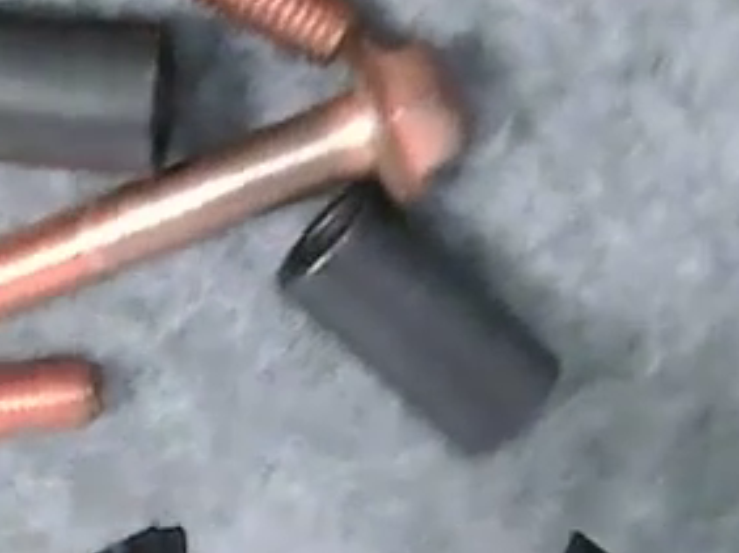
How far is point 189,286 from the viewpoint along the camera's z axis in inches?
6.23

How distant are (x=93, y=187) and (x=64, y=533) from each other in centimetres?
5.5

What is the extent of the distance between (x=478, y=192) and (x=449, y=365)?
23 millimetres

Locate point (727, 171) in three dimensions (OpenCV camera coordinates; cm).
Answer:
(4.5, -1.3, 15.5)

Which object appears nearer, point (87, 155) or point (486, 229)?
point (87, 155)

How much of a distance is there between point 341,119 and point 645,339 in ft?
0.18

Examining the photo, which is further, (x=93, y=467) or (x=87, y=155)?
(x=93, y=467)

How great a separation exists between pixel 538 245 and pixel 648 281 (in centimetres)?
1.6

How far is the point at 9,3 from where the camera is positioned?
0.472 feet

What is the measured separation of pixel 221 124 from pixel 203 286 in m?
0.02

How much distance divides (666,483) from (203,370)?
0.224ft

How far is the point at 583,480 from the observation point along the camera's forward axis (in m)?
0.17

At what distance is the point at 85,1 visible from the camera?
144mm

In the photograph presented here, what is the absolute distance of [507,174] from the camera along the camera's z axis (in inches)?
6.05

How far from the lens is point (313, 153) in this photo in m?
0.14

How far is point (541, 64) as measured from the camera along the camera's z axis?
5.86 inches

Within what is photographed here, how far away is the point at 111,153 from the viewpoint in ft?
0.45

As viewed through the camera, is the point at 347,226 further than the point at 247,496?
No

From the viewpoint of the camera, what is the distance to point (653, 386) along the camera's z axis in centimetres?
16.6

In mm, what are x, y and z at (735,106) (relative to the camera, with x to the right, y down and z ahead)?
(45, -21, 152)

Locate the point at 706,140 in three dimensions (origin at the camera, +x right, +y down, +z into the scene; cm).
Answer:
(4.2, -1.7, 15.3)
